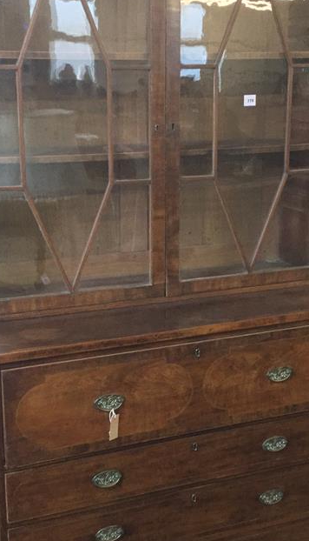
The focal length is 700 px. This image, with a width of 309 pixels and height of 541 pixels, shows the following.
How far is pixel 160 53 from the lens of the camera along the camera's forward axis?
1.67 metres

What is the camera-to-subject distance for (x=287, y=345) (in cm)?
177

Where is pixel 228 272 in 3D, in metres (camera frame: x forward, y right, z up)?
(1.90, 0.20, -0.01)

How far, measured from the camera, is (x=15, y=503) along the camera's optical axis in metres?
1.59

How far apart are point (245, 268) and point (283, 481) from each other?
58 centimetres

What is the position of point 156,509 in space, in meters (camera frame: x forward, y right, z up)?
(1.73, 0.01, -0.59)

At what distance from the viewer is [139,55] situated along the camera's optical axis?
1.68m

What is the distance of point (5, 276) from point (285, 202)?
789 millimetres

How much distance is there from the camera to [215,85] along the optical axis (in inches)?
70.3

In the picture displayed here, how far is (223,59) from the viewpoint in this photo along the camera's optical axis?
69.7 inches

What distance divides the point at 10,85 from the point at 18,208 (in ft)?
0.94

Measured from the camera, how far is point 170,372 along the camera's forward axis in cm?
165

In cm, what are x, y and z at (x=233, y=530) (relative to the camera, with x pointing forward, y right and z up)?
(184, 21, -69)

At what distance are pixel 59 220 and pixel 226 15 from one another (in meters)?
0.66

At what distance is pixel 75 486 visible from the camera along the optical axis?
164cm

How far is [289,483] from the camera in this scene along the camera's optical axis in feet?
6.17

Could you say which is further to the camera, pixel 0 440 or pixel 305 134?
pixel 305 134

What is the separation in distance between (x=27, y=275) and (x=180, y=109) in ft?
1.84

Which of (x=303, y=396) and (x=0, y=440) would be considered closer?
(x=0, y=440)

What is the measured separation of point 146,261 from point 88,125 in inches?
14.7
